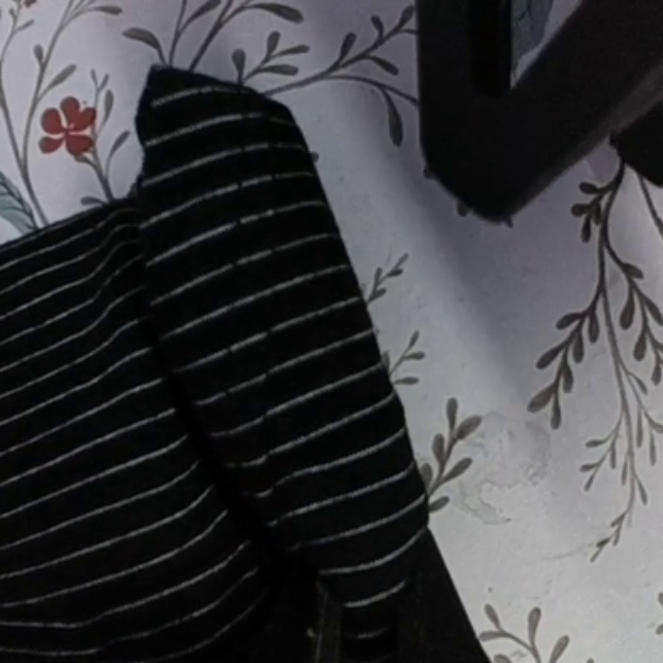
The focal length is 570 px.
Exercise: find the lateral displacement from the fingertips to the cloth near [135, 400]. 1.6 in to the left
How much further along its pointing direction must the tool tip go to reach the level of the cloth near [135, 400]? 0.4 in
